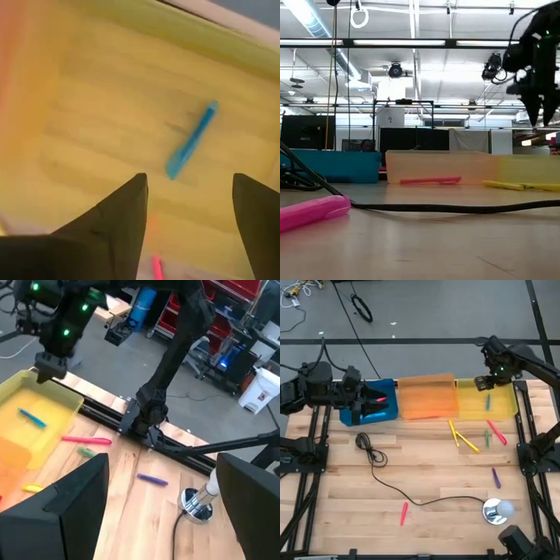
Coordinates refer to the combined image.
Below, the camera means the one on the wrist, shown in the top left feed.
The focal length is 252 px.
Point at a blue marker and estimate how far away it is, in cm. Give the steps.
Pixel: (191, 150)
Opposite edges: (168, 174), (217, 105)
Size in pixels = sqrt((217 - 168)^2 + (174 - 105)^2) = 85 px
True size ≈ 8.7 cm
Distance from the camera = focal length * true size / size in pixels = 252 * 8.7 / 85 = 25.8 cm
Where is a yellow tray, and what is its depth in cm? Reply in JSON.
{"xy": [77, 156], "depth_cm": 25.6}
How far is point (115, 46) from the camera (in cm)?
24.1
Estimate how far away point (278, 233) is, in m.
0.071
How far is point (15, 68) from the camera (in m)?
0.238
